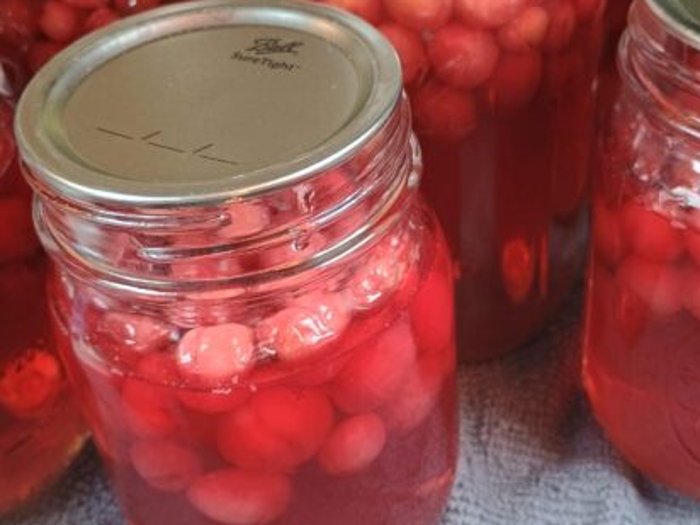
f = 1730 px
1. what depth is the glass jar neck seen at (240, 225) at
In centimeters, please.
30.3 centimetres.
2. Going by depth from the camera, is the glass mason jar seen at (247, 286) the nearer one relative to point (665, 449)?
Yes.
3. which one is more distant the red berry seen at (240, 496) or point (495, 170)
Point (495, 170).
4. Is the metal jar lid seen at (206, 104) less than 60 centimetres out from the lens?
Yes.
5. Depth of point (294, 287) from the viewer in centimeters?
31.6 centimetres.
